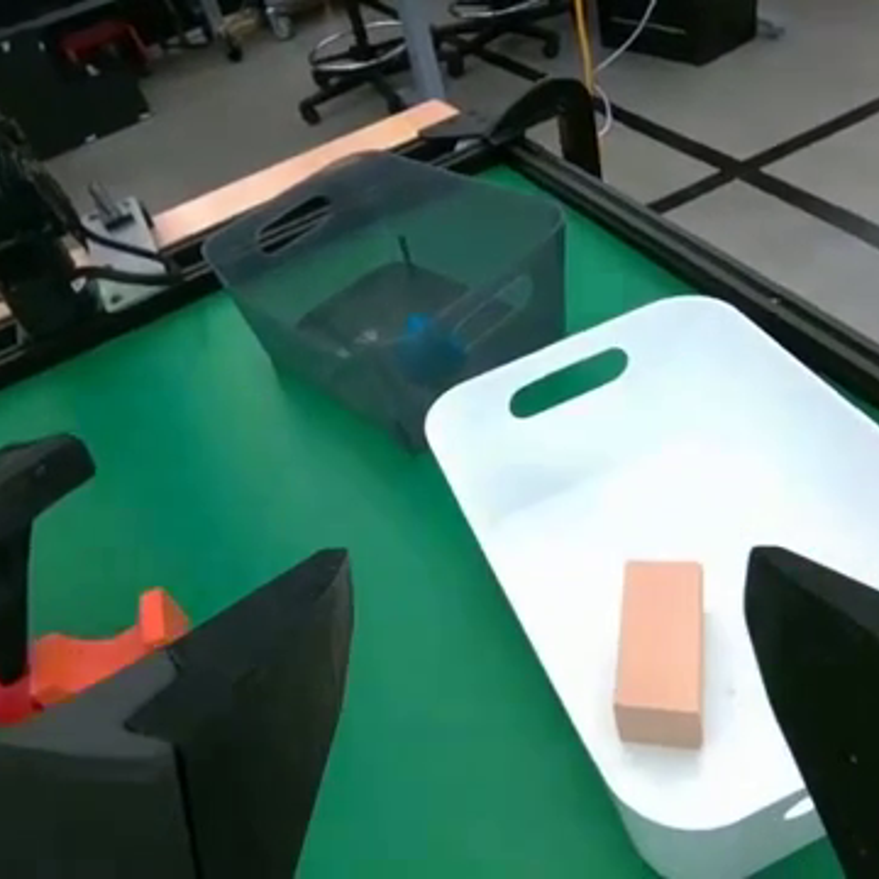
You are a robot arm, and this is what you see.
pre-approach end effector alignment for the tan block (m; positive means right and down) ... 0.058, 0.110
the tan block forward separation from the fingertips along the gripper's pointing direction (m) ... 0.142
